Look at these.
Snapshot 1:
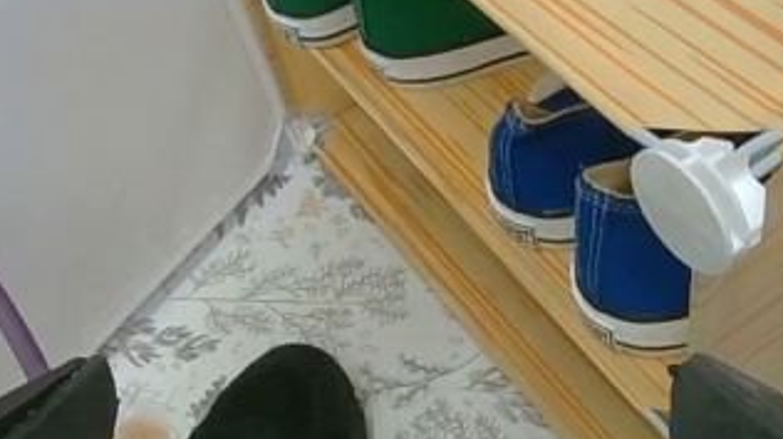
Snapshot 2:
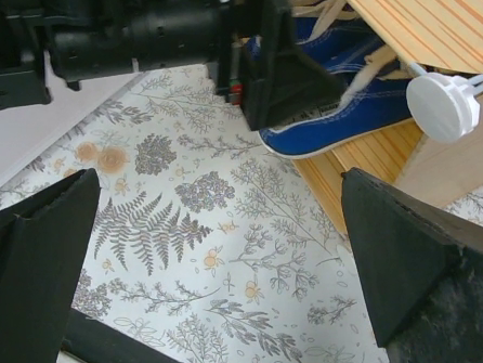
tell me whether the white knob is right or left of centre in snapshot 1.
right
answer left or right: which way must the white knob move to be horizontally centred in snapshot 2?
left
